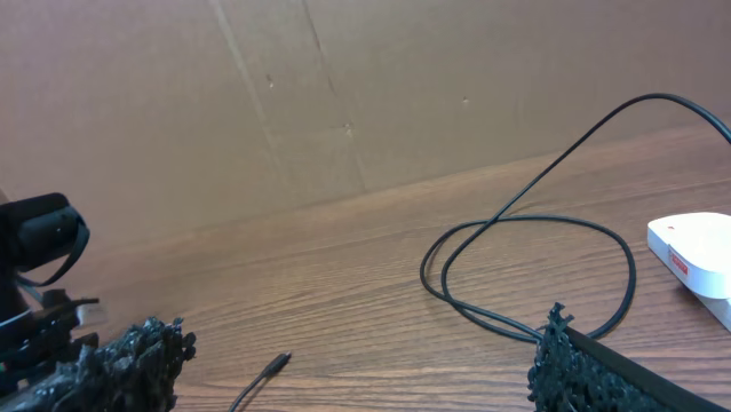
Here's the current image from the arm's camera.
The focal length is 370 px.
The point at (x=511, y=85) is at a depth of 21.4 inches.
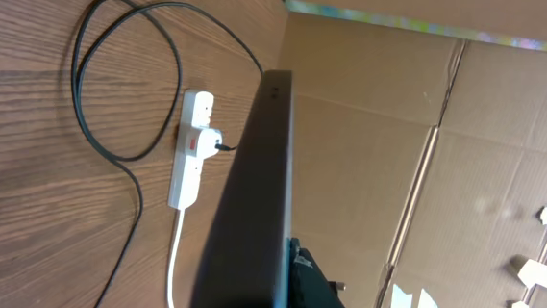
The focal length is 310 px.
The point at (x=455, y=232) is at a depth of 30.7 inches.
